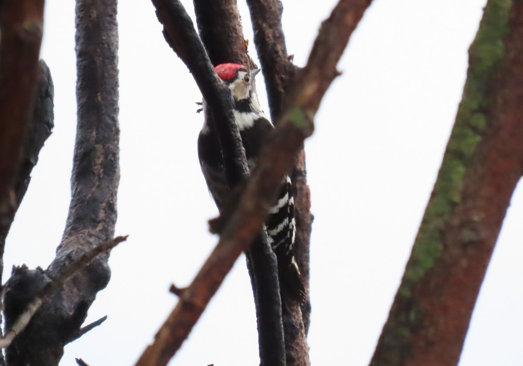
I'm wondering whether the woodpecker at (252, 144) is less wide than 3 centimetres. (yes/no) No.
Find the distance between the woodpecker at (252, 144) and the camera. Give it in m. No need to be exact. Somewhere near 0.58 metres.
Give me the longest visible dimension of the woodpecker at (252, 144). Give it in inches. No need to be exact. I'd guess 6 inches.
